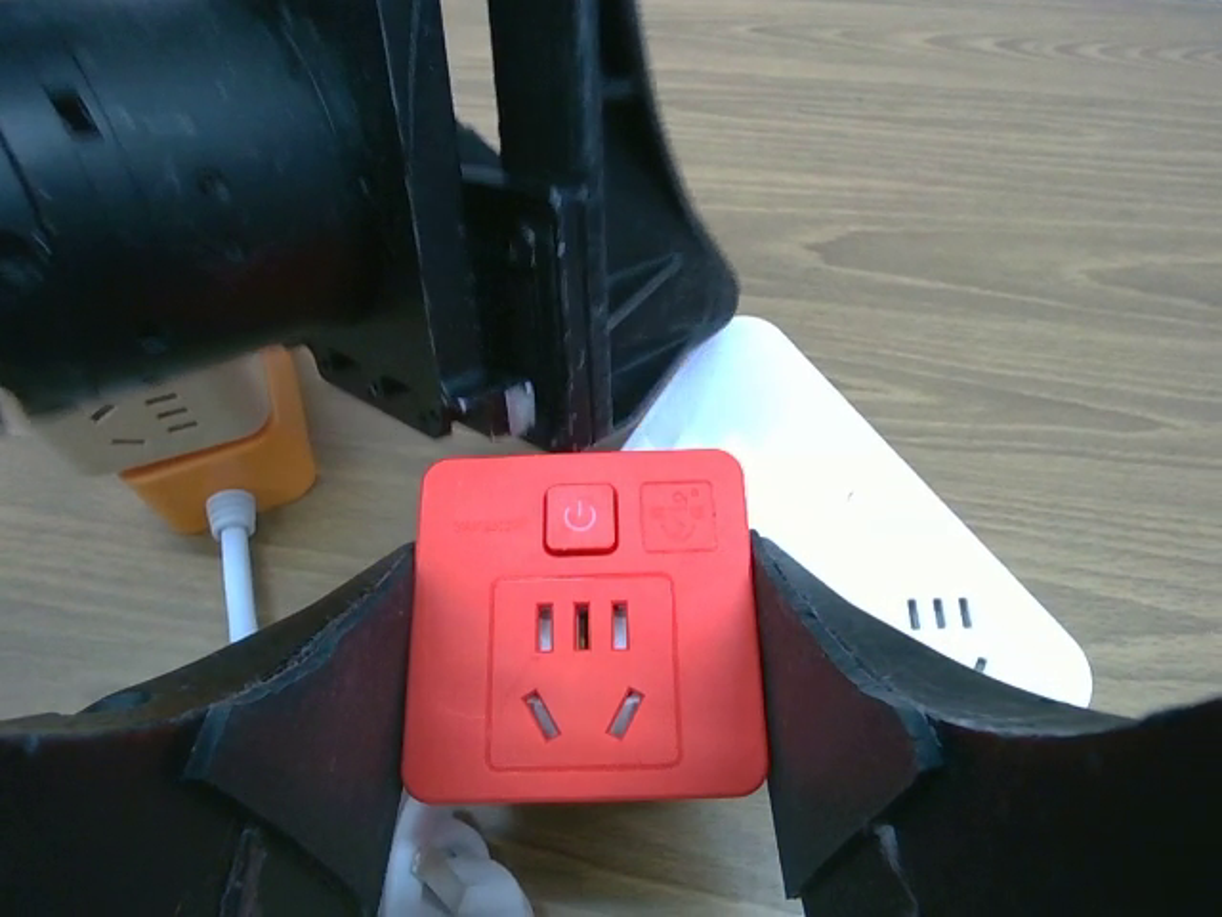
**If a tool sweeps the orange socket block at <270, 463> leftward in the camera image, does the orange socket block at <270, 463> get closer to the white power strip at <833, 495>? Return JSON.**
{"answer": "no"}

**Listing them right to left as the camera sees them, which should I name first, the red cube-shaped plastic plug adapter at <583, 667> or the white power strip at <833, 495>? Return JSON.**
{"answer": "the white power strip"}

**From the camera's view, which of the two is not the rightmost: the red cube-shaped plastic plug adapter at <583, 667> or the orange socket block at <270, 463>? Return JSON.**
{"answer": "the orange socket block"}

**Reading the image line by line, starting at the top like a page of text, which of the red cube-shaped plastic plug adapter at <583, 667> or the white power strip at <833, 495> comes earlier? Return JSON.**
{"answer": "the white power strip"}

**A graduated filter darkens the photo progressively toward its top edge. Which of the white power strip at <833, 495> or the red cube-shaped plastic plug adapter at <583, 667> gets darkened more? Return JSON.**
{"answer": "the white power strip"}

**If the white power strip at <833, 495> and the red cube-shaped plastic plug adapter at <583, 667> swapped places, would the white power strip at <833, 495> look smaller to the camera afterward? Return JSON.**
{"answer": "no"}

